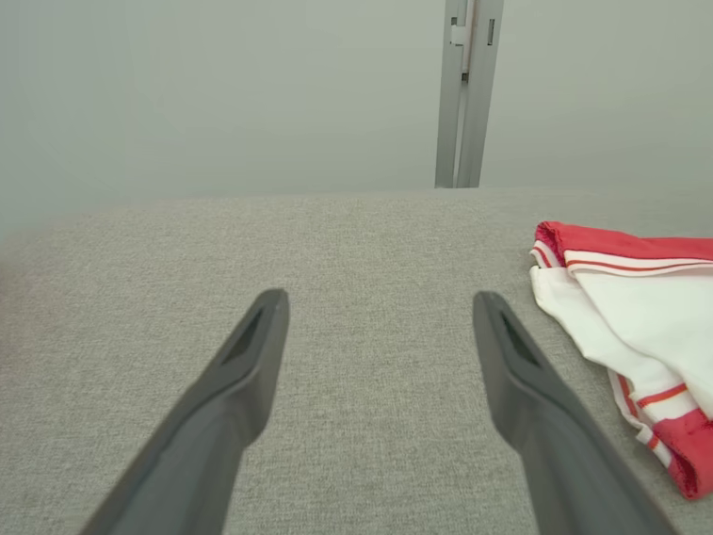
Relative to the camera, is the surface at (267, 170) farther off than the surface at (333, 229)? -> Yes
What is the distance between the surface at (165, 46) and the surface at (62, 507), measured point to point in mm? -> 661mm
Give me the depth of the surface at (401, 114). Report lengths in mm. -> 744mm
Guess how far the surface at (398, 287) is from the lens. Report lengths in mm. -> 317mm
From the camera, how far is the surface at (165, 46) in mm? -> 679mm
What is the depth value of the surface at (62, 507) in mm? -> 199mm
